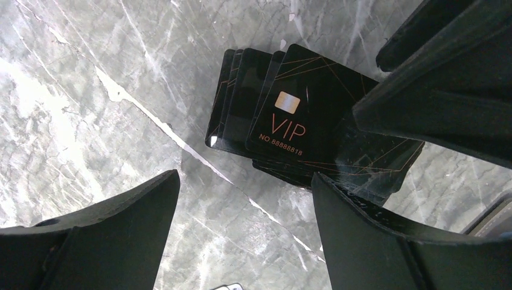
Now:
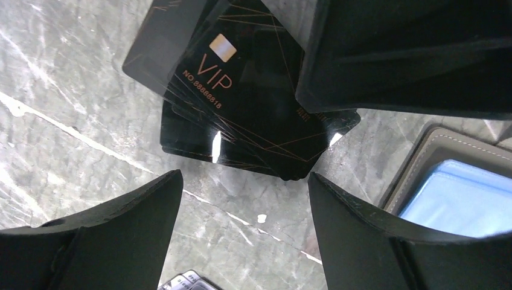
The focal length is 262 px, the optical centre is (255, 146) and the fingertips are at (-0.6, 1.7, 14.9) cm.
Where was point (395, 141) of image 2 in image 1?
[471, 201]
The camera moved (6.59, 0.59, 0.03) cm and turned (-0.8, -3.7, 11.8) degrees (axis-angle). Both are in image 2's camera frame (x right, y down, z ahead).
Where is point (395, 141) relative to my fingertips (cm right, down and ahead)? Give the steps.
Same point in image 1: (471, 201)
Lens distortion: small
With the camera's turn undone = (471, 201) rotated by (0.8, 3.7, -11.8) degrees = (507, 151)
Disparity in x = 507 − 395 = 112 px
Pixels from centre = 507 − 255 = 252 px
Depth = (focal length × move right − pixels from centre × move ahead) / disparity = (262 × 6.59 − 252 × 0.03) / 112 = (1726.58 − 7.56) / 112 = 1719.02 / 112 = 15.3 cm
Right of the camera = (x − centre x) × depth / focal length = (395 − 255) × 15.3 / 262 = 8.2 cm
Down from the camera = (y − centre y) × depth / focal length = (141 − 146) × 15.3 / 262 = -0.3 cm
Offset = (right, down, depth) − fingertips = (8.2, -0.3, 15.3) − (-0.6, 1.7, 14.9) = (8.8, -2.0, 0.4) cm
Between the fingers? no
